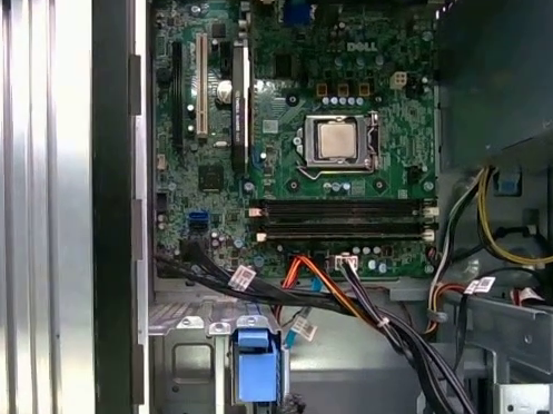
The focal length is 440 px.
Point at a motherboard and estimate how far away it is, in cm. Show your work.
Pixel: (296, 143)
Edge pixels: (155, 137), (436, 140)
Size in the image = √((436 − 155)² + (140 − 137)²) = 281 px
Physical size ≈ 24.6 cm
Depth = focal length × physical size ÷ size in the image = 440 × 24.6 ÷ 281 = 38.5 cm
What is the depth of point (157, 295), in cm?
39.1
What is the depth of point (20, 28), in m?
0.398
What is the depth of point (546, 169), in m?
0.394
